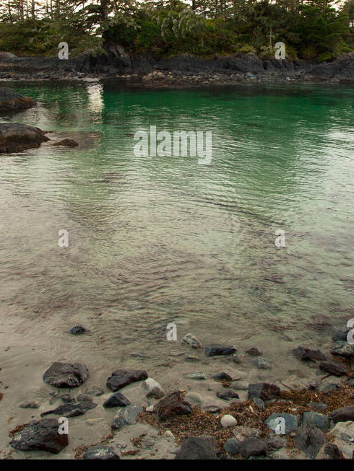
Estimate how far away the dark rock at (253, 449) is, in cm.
509.0
